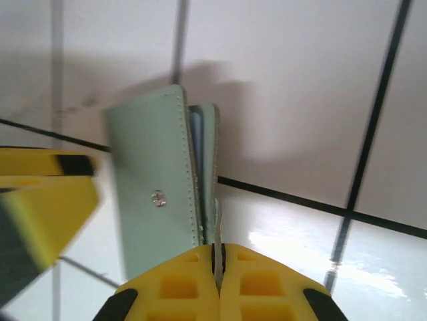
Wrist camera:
For this image, determine the depth of the small round snap located at (158, 197).
A: 5.2 inches
B: 3.1 inches
Answer: A
Give an estimate of the distance between the surface at (336, 120) and the small round snap located at (158, 197).
A: 6.7 inches
B: 3.6 inches
C: 12.6 inches
D: 1.9 inches
Answer: B
Estimate the camera's range to the surface at (64, 66).
A: 1.2 inches
B: 2.2 inches
C: 4.0 inches
D: 7.1 inches
Answer: D
which is nearer, the surface at (336, 120) or the surface at (21, 294)
A: the surface at (336, 120)
B: the surface at (21, 294)
Answer: A
What's the distance from my viewpoint to the surface at (328, 289)?
A: 1.2 inches
B: 10.6 inches
C: 2.4 inches
D: 5.1 inches
Answer: D
